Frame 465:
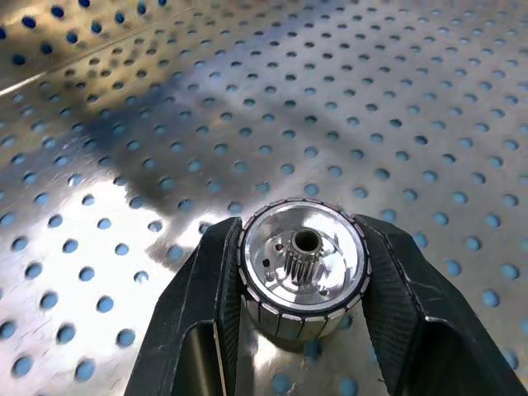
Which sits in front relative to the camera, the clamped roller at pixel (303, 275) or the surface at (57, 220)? clamped roller at pixel (303, 275)
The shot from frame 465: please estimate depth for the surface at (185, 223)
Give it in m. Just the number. 0.129
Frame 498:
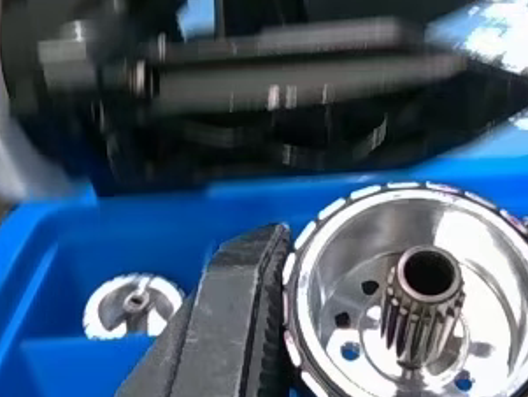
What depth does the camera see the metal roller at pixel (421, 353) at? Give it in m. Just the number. 0.079
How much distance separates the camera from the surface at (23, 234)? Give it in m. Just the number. 0.240
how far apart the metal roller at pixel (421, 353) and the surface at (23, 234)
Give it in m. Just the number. 0.189
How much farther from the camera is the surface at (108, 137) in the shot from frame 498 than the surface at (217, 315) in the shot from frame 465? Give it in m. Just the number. 0.074
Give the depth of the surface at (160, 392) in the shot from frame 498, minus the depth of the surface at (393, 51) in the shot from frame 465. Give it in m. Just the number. -0.116
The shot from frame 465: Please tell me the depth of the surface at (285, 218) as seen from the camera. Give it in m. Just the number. 0.094
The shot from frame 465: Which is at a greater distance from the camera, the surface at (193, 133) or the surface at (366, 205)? surface at (193, 133)
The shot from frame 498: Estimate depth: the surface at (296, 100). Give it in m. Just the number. 0.122
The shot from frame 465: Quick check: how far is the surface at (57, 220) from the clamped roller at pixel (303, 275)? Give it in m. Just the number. 0.105
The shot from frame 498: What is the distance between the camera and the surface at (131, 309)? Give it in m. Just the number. 0.228
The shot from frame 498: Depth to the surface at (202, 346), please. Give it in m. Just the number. 0.070
